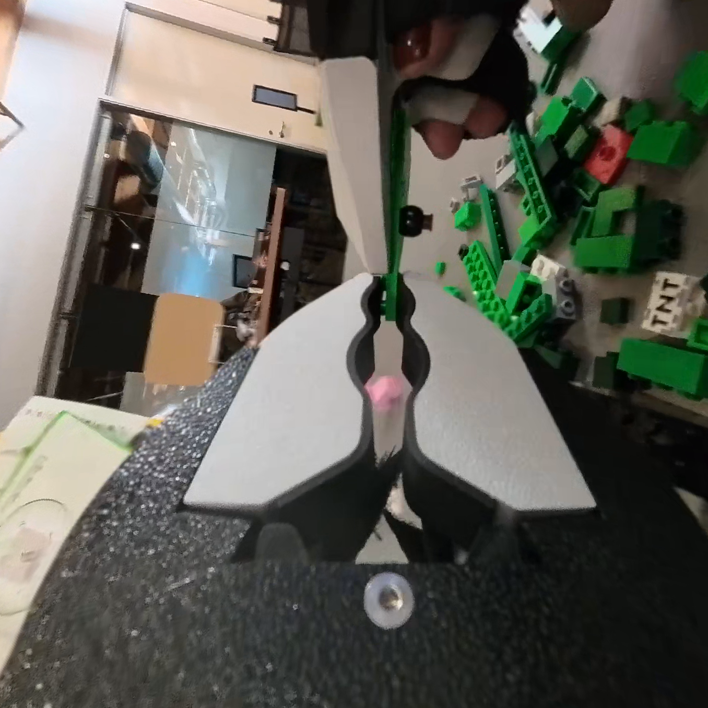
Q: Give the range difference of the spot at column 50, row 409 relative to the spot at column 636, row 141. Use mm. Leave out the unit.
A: 332
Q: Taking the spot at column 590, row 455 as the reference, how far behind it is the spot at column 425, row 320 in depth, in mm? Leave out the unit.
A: 31
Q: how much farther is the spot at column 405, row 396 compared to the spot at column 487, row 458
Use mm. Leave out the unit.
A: 246
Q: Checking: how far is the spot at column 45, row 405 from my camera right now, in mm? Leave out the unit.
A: 451
